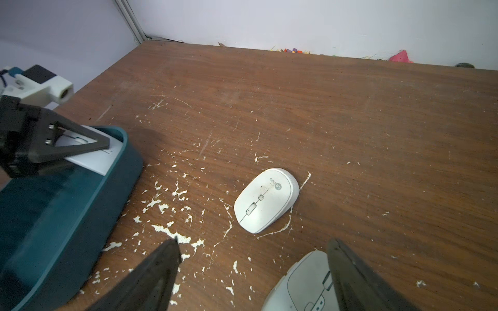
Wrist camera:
**If the camera photo were rotated 360 degrees, which side of the white mouse seen at [265, 200] would the pale mouse seen at [94, 159] appear on: right or left?**
left

**From the camera's view, does putting your hand on the right side of the pale mouse seen at [94, 159] and pushing move the pale mouse seen at [94, 159] toward the white mouse seen at [265, 200]?**
no

